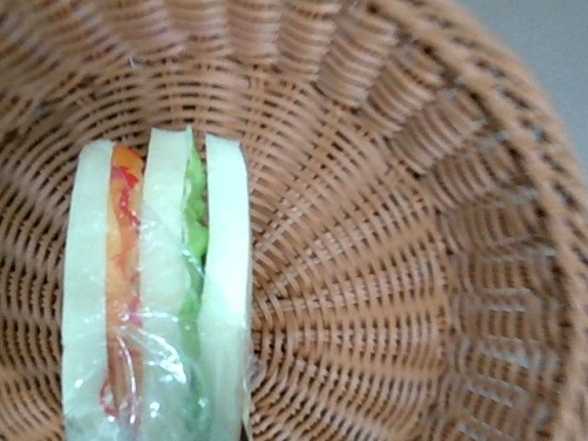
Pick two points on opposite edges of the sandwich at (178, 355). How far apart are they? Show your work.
Physical span ≈ 4.4 cm
Edges: (62, 355), (249, 355)
Span in the image = 249 − 62 = 187 px
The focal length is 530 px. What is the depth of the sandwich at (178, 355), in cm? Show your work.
Depth = focal length × physical span / span in the image = 530 × 4.4 / 187 = 12.5 cm
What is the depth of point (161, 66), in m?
0.206
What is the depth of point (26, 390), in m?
0.234
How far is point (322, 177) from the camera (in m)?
0.211
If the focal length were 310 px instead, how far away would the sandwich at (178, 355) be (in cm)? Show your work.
Depth = focal length × physical span / span in the image = 310 × 4.4 / 187 = 7.3 cm
